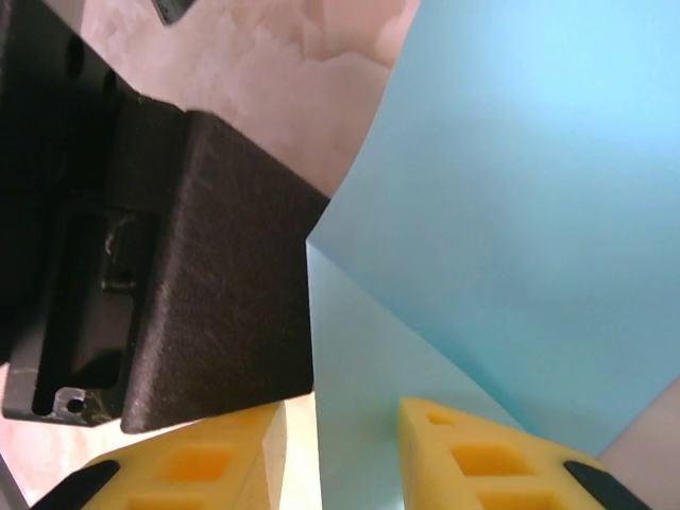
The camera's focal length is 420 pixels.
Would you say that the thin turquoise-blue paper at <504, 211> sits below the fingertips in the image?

no

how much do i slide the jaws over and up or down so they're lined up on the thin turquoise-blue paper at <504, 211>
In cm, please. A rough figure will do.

4 centimeters to the right, 4 centimeters up

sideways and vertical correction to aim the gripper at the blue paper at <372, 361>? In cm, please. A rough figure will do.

1 centimeter to the right, 2 centimeters up

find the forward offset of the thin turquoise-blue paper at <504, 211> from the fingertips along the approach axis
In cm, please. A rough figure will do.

3 centimeters

